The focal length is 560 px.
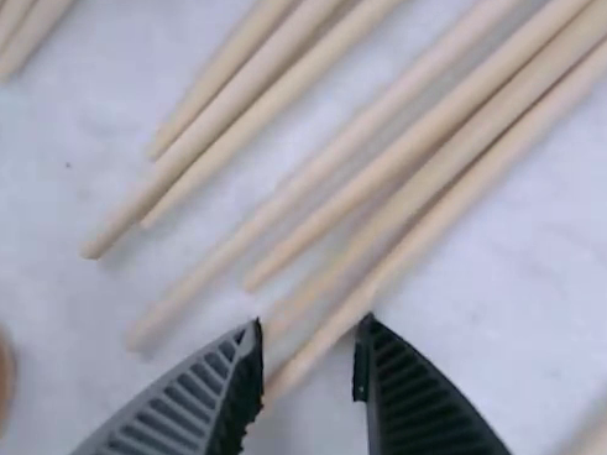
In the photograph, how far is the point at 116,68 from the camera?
0.145 metres

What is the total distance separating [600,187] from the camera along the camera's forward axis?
0.401 ft

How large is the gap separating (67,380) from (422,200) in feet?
0.391

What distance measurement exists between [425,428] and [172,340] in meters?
0.079

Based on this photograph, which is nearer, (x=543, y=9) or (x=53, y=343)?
(x=543, y=9)

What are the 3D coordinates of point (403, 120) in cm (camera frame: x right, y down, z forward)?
(2.3, -2.4, 12.9)

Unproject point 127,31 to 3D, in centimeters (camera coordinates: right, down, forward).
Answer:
(-4.4, -5.0, 14.3)

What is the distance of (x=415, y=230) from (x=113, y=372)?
97 mm

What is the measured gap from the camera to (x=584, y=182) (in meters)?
0.123

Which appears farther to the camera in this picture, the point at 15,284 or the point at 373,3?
the point at 15,284

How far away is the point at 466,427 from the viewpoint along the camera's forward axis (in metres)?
0.099

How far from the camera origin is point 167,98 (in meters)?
0.143

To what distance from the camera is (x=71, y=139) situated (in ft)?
0.498

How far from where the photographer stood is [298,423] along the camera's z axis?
0.487ft

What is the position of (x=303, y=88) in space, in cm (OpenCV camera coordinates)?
(0.0, -3.2, 13.0)

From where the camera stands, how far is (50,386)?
17.0cm

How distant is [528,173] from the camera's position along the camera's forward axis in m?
0.125

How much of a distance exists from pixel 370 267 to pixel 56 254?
0.292ft

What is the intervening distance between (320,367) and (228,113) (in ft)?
0.226

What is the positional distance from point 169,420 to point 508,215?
0.085 metres
